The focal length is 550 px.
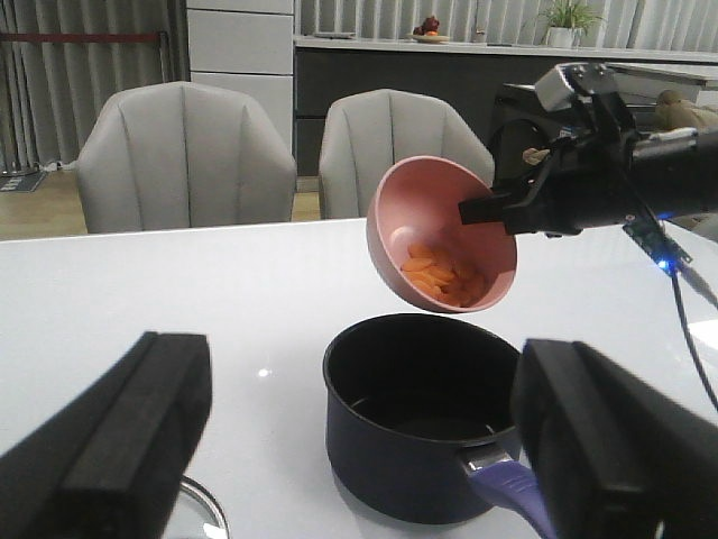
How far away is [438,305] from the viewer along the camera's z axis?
0.40m

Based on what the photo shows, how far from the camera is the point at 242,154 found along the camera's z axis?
4.373ft

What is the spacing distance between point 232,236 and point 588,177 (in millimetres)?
629

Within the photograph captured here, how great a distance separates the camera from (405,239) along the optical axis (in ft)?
1.54

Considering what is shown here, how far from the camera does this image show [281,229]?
935mm

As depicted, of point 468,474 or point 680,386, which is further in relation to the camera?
point 680,386

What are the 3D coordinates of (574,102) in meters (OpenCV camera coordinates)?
(0.145, -0.096, 0.374)

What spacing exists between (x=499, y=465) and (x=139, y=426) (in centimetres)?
33.1

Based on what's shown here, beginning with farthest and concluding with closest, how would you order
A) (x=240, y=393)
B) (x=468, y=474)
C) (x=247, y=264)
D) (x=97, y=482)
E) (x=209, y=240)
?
(x=209, y=240)
(x=247, y=264)
(x=240, y=393)
(x=468, y=474)
(x=97, y=482)

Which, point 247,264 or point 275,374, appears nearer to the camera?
point 275,374

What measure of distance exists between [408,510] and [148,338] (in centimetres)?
35.9

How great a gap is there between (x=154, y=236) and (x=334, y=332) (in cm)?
40.0

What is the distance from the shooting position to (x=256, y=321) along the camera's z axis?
65.7 cm

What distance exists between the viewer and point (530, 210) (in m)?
0.39

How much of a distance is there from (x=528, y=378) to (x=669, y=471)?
3.1 centimetres

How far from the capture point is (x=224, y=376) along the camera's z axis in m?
0.55

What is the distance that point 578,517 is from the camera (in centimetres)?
7.4

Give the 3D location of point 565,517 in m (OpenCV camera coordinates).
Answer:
(0.029, 0.038, 0.078)

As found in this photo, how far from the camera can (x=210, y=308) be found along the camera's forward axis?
68.2cm

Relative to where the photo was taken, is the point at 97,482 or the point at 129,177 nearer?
the point at 97,482

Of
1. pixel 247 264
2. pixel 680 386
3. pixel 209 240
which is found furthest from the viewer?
pixel 209 240

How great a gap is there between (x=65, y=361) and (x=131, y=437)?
1.880ft

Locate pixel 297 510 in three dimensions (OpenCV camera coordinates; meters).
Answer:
(-0.046, 0.198, 0.412)
